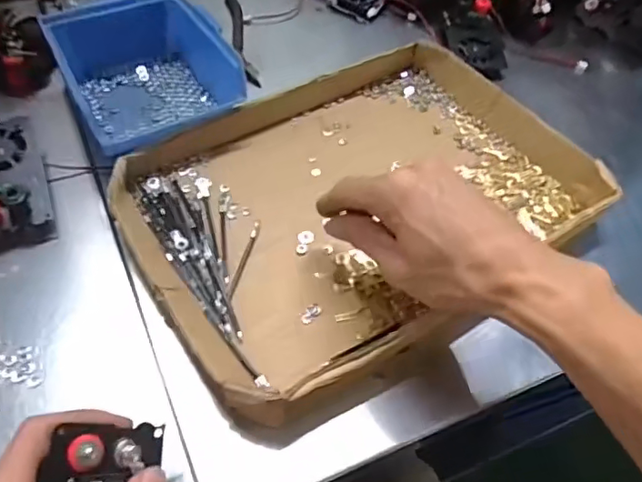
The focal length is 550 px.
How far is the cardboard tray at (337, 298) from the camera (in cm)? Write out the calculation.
Edges: (169, 327), (571, 140)
Real span: about 33.5 cm
Apparent span = sqrt((571 - 169)^2 + (327 - 140)^2) = 443 px
Depth = focal length * real span / apparent span = 550 * 33.5 / 443 = 41.6 cm
